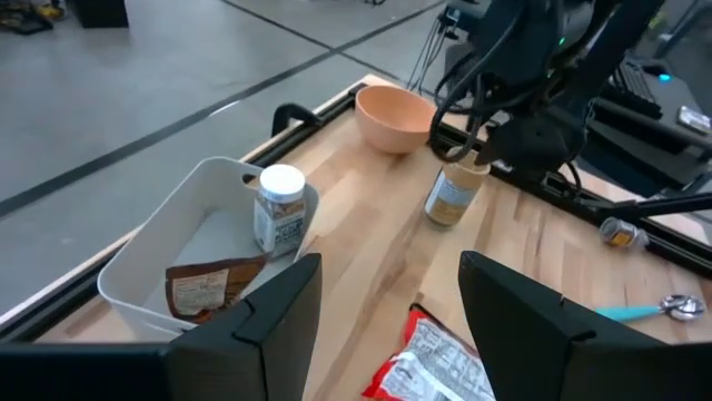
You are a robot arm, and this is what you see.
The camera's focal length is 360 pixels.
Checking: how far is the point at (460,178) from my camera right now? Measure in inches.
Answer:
about 18.3 in
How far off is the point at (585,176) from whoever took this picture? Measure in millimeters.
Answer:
about 722 mm
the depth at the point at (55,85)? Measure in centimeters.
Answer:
about 196.6 cm
